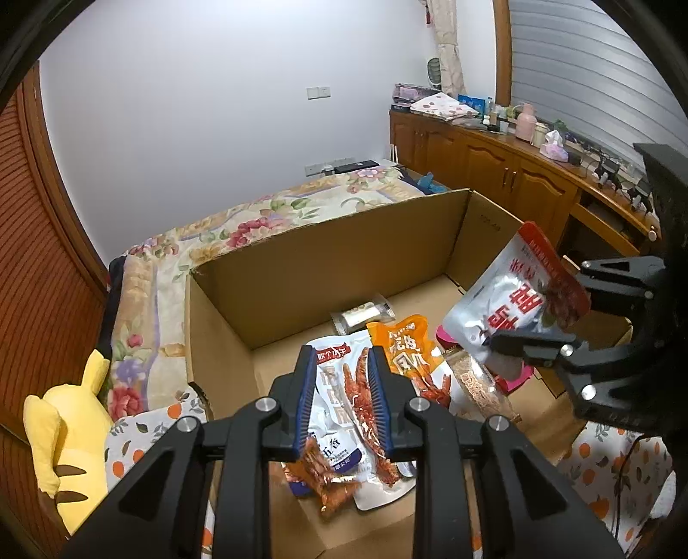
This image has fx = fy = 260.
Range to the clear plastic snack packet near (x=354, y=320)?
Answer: about 281 millimeters
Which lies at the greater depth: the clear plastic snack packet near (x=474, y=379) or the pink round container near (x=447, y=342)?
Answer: the pink round container
